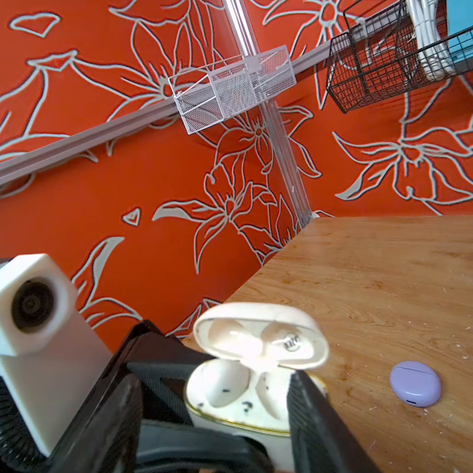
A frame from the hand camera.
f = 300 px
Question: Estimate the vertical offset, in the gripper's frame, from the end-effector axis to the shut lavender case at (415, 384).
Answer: 21.5 centimeters down

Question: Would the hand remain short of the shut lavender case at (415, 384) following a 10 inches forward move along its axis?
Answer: Nope

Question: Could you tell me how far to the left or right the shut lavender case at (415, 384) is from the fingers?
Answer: 22.4 centimeters right

